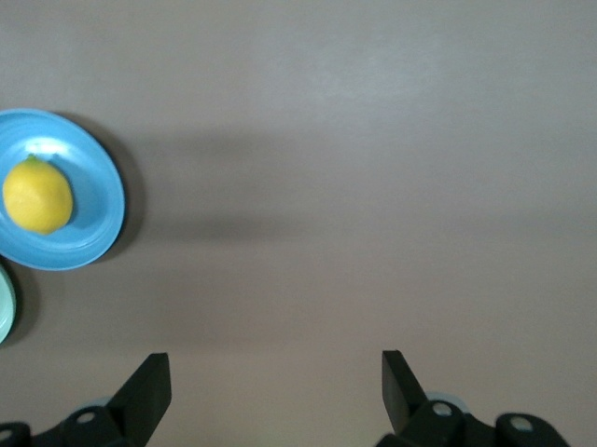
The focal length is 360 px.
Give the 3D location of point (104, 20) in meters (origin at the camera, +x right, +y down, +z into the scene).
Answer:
(-0.218, -0.228, 0.398)

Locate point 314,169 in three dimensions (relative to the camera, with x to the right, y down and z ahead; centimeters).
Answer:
(1.8, -6.9, 45.0)

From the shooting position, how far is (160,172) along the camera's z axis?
450mm

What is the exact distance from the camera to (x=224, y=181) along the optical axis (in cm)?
45.4

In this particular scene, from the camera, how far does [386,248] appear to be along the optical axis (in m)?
0.48

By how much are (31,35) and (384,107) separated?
16.13 inches

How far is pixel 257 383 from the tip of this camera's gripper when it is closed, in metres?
0.43

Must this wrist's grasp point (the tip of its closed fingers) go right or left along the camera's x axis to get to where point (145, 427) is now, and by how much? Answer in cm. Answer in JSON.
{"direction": "left", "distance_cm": 4.3}

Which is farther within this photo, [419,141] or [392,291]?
[392,291]

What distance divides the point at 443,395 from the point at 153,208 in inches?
20.12

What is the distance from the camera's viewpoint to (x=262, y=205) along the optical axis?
1.520 ft

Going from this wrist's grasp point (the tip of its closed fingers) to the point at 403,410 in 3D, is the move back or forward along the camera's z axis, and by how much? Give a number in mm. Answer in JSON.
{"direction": "back", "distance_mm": 47}

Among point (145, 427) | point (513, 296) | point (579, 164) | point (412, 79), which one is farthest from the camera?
point (513, 296)

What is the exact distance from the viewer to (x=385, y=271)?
0.49m

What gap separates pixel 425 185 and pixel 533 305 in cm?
24.6

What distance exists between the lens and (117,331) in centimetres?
51.9

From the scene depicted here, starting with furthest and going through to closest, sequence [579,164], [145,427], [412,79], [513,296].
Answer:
[513,296]
[579,164]
[412,79]
[145,427]

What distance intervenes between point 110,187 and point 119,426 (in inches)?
15.55

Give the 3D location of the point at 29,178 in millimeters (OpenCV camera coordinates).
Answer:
(-299, -52, 394)

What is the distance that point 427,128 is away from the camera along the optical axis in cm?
43.5

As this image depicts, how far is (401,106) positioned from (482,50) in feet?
0.35

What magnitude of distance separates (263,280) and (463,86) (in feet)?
1.14

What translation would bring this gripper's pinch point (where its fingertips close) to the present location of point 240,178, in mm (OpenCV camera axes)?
(-65, -118, 289)

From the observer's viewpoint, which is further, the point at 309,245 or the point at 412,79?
the point at 309,245

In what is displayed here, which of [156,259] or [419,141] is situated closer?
[419,141]

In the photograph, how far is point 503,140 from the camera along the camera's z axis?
0.44 meters

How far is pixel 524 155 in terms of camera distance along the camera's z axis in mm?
446
